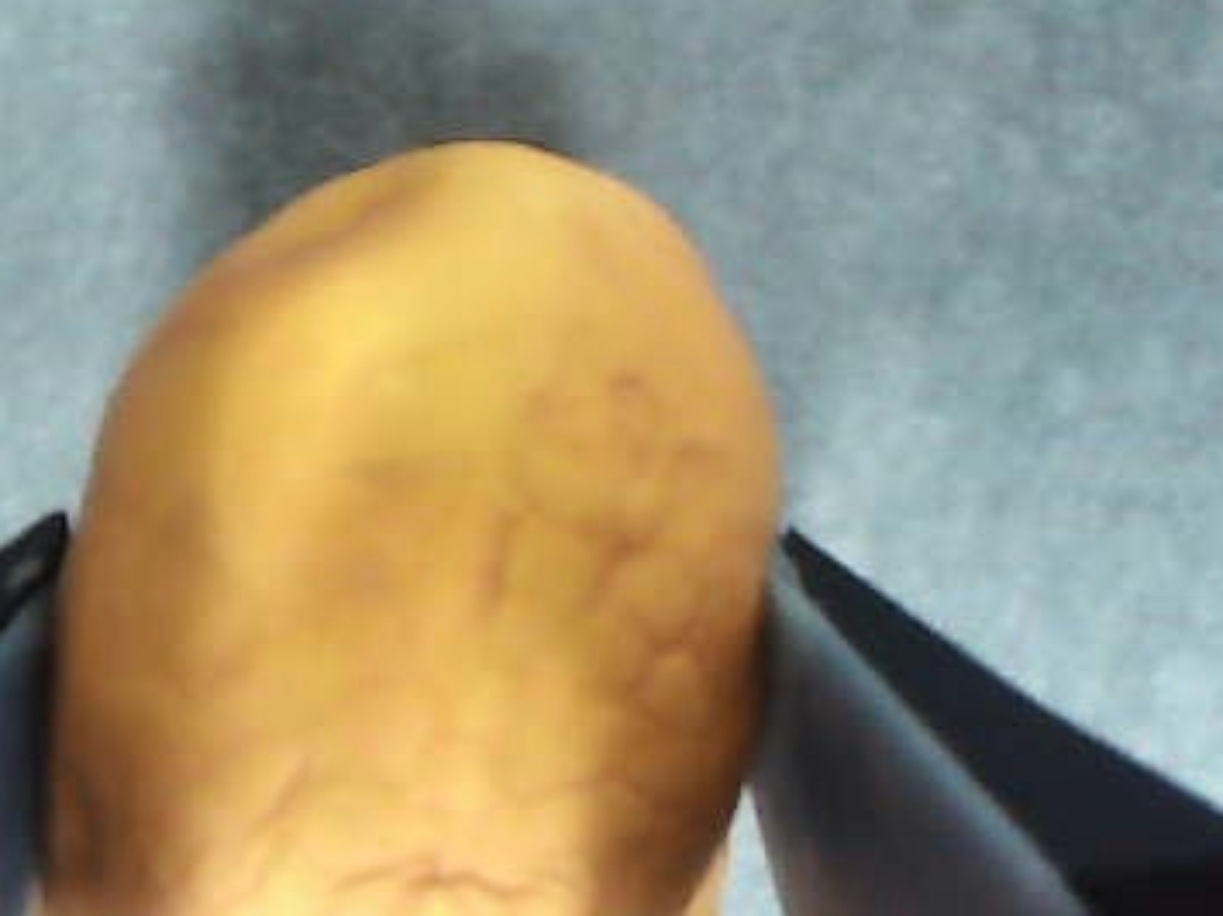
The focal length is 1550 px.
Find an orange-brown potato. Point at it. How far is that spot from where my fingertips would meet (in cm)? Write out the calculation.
Where the fingertips would meet: pixel (404, 553), depth: about 13.4 cm
Orange-brown potato: pixel (422, 552), depth: about 9.4 cm
Forward = object depth - fingertip depth = 9.4 - 13.4 = -4.0 cm
Right of the fingertips: about 0.1 cm
Down from the fingertips: about -0.8 cm
Distance = sqrt(forward^2 + right^2 + down^2) = sqrt((-4.0)^2 + 0.1^2 + (-0.8)^2) = 4.1 cm
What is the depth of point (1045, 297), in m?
0.158
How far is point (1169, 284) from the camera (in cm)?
15.8
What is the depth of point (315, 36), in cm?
15.7
